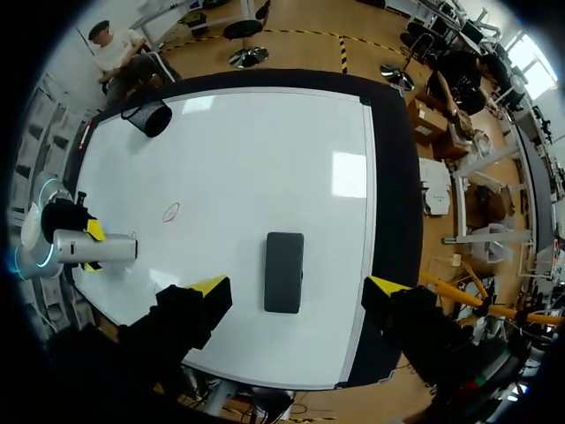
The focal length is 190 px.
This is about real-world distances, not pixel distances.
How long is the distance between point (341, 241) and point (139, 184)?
40.6 cm

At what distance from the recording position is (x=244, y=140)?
0.296 metres

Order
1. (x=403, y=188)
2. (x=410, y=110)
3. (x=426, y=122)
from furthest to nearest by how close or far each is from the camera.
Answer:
1. (x=410, y=110)
2. (x=426, y=122)
3. (x=403, y=188)

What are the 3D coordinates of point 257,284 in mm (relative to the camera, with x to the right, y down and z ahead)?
(-54, 110, 265)

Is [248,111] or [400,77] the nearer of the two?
[248,111]

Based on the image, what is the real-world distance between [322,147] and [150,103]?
358mm

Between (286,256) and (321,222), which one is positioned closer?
(286,256)

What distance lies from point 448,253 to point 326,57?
6.459 ft

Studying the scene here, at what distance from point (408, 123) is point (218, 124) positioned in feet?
1.271

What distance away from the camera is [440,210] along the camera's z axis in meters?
0.996

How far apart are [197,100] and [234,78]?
0.096 meters

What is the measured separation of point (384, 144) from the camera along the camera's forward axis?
29.7cm

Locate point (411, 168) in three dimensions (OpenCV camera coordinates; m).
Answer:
(0.225, -0.084, 0.294)

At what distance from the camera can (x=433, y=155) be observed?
1.123m

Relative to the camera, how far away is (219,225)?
0.908 ft

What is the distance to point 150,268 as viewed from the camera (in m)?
0.266

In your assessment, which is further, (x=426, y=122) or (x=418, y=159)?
(x=426, y=122)

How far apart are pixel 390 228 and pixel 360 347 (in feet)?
0.719

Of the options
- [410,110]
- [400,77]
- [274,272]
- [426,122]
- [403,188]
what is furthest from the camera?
[400,77]

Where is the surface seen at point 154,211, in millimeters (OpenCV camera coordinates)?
(-263, -2, 280)

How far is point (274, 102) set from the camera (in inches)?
12.15

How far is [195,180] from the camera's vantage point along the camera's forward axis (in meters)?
0.287

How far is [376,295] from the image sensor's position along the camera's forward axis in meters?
0.084
